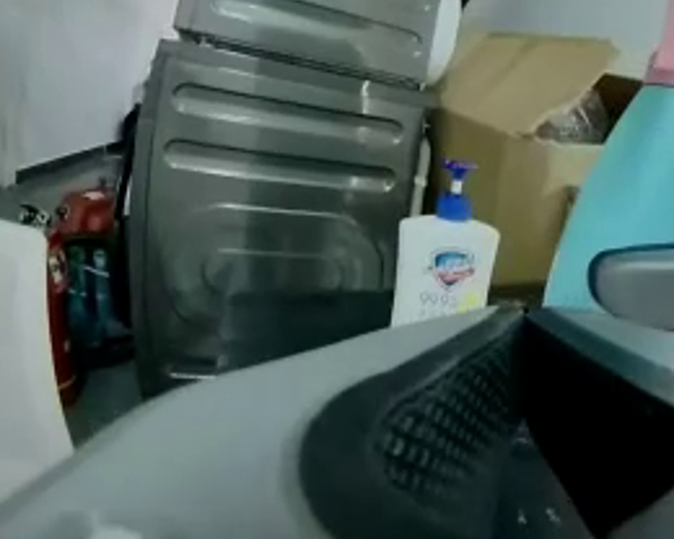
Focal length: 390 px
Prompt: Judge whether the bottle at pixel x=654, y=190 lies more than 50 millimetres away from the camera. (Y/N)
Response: Y

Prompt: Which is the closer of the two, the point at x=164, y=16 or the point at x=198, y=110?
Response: the point at x=198, y=110

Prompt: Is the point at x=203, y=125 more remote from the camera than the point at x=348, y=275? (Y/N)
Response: N

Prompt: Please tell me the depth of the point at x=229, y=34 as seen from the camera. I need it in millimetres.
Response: 620 millimetres

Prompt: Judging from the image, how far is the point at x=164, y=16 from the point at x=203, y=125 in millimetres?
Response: 3645 millimetres

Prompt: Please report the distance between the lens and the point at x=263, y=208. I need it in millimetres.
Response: 746 millimetres

